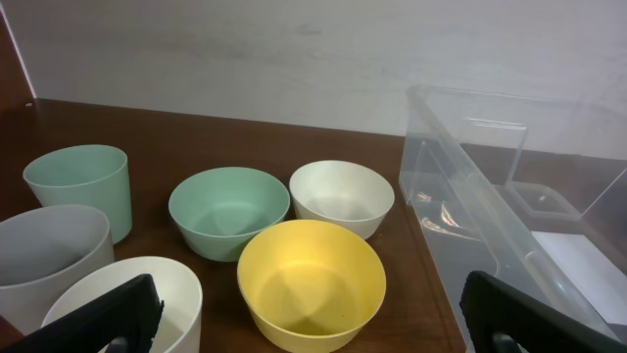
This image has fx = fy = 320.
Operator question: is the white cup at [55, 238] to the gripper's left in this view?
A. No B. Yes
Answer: B
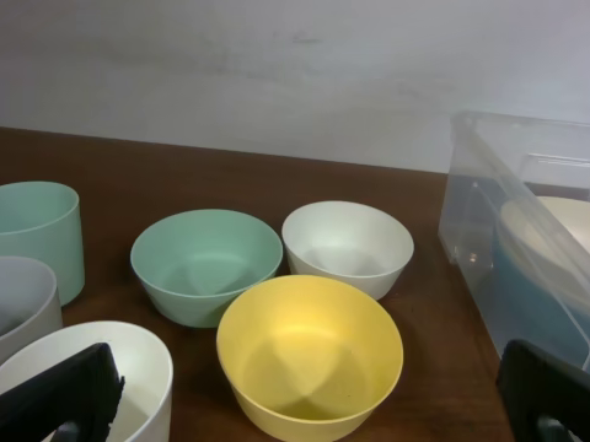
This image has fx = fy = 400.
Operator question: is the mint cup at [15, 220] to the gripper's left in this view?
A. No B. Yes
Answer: B
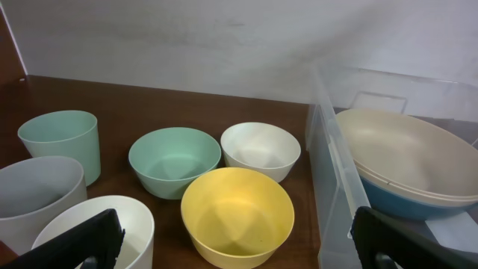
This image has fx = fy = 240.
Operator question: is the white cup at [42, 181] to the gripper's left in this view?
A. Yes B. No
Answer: A
